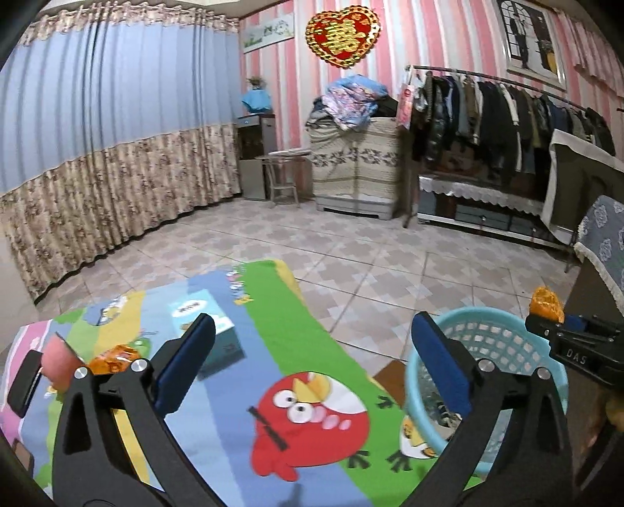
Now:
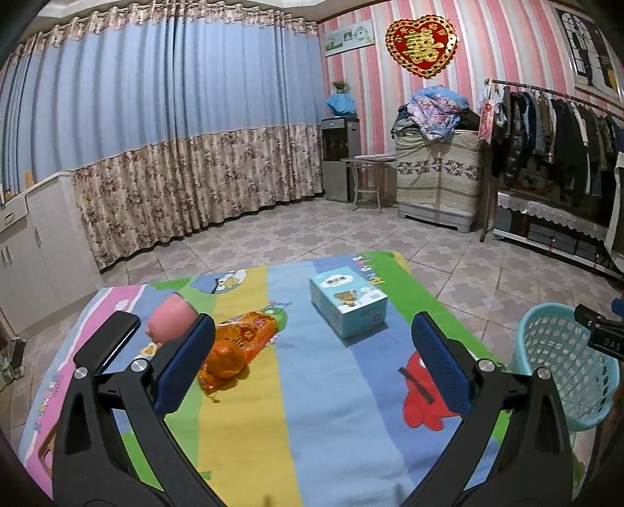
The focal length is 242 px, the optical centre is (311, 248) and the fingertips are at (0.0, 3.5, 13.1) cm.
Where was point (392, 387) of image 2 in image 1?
[240, 428]
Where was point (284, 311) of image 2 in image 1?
[151, 341]
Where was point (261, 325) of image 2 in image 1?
[126, 359]
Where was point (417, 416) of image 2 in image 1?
[266, 463]
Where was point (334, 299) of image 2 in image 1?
[179, 331]
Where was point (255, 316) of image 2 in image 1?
[121, 350]
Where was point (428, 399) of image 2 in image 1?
[279, 445]
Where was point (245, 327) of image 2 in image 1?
[112, 362]
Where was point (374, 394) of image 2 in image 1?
[220, 436]
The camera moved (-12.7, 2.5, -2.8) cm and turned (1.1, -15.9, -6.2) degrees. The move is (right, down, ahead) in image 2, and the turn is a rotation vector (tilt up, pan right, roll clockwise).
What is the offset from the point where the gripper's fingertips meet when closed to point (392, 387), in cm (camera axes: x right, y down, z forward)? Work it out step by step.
Match in image 1: (240, 428)
Lens distortion: too large to triangulate
Depth by eye ≈ 22.4 cm
Right of the camera ≈ 9.0 cm
Down from the camera ≈ 15.3 cm
From the fingertips = (right, down, depth) - fingertips = (9.0, 15.3, 22.4) - (0.0, 3.5, 13.1) = (9.0, 11.8, 9.3) cm
Between the fingers? no
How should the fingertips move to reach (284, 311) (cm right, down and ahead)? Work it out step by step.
Match in image 1: (151, 341)
Lens distortion: too large to triangulate
Depth by eye ≈ 36.3 cm
Right of the camera ≈ -4.2 cm
Down from the camera ≈ 9.8 cm
From the fingertips = (right, down, depth) - fingertips = (-4.2, 9.8, 36.3) - (0.0, 3.5, 13.1) = (-4.2, 6.3, 23.2) cm
Between the fingers? no
